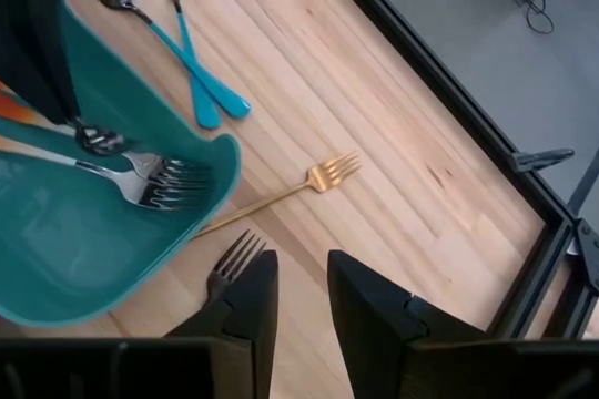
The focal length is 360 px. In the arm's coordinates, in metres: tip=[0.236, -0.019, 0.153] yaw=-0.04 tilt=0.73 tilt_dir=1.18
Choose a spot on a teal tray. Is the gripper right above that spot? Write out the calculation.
Teal tray: pixel (36, 234)
Where the gripper would land: (219, 296)
Error right in the image: about -0.124 m
Error up in the image: about 0.036 m
Image right, in the arm's axes = (cos(yaw), sin(yaw)) = (cos(-0.04), sin(-0.04)) = (0.999, -0.040)
Image up, in the arm's axes = (-sin(yaw), cos(yaw)) = (0.040, 0.999)
Move = error right * image right + error up * image up = -0.124 * (0.999, -0.040) + 0.036 * (0.040, 0.999) = (-0.122, 0.041) m
New position = tip + move = (0.236, -0.019) + (-0.122, 0.041) = (0.114, 0.022) m
Length of the move = sqrt((-0.122)^2 + 0.041^2) = 0.129 m
Lined up (within 0.02 m)? 0.129 >= 0.02, so no
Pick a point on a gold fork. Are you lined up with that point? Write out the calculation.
Gold fork: pixel (328, 172)
Where the gripper would land: (219, 296)
Error right in the image: about 0.095 m
Error up in the image: about 0.112 m
Image right, in the arm's axes = (cos(yaw), sin(yaw)) = (cos(-0.04), sin(-0.04)) = (0.999, -0.040)
Image up, in the arm's axes = (-sin(yaw), cos(yaw)) = (0.040, 0.999)
Move = error right * image right + error up * image up = 0.095 * (0.999, -0.040) + 0.112 * (0.040, 0.999) = (0.099, 0.108) m
New position = tip + move = (0.236, -0.019) + (0.099, 0.108) = (0.335, 0.089) m
Length of the move = sqrt(0.099^2 + 0.108^2) = 0.147 m
Lined up (within 0.02 m)? 0.147 >= 0.02, so no
